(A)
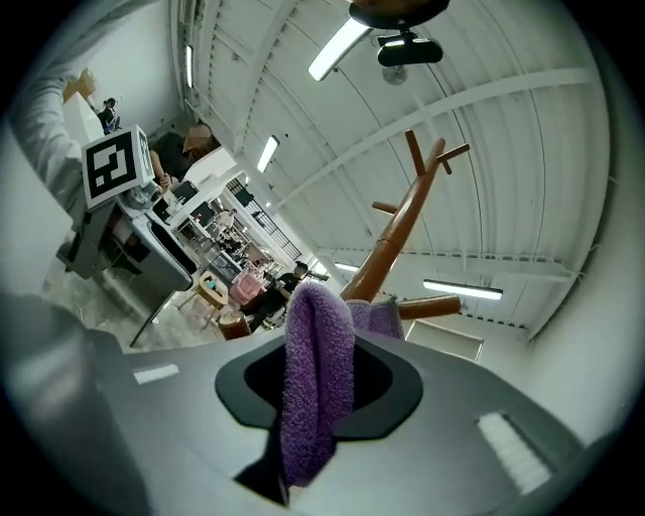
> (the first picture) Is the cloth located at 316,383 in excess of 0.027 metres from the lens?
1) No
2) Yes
2
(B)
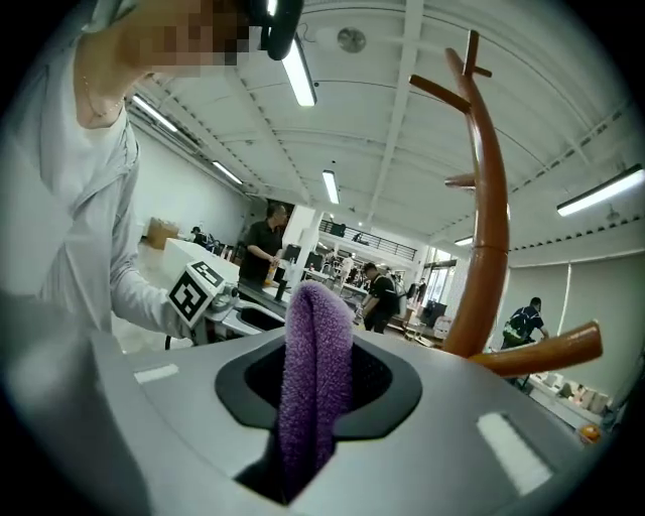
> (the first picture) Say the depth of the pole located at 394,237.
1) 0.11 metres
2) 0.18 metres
2
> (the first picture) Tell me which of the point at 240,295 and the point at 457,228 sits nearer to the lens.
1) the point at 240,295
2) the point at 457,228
2
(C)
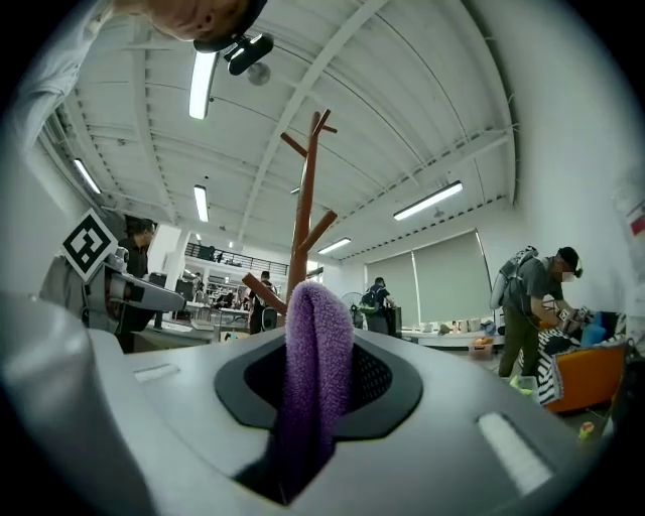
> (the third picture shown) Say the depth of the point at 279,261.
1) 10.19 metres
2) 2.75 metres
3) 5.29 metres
3
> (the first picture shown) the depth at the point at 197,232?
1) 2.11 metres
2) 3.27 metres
2
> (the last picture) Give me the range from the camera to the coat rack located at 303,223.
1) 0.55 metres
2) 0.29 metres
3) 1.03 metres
2
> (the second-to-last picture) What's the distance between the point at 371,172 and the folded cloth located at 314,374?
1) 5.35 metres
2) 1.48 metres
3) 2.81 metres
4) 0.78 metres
3
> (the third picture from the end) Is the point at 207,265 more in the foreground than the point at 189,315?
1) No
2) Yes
1
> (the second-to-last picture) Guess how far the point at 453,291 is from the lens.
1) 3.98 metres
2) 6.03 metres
1
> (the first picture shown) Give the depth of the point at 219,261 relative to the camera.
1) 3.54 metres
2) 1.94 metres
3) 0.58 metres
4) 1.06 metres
1
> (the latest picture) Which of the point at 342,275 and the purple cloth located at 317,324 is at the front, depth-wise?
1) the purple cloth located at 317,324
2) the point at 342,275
1
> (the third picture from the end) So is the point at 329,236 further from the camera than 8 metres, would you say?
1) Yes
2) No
2
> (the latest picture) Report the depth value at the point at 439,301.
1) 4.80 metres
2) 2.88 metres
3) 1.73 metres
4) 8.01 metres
2
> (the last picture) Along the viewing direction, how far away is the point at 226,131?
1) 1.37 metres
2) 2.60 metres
1
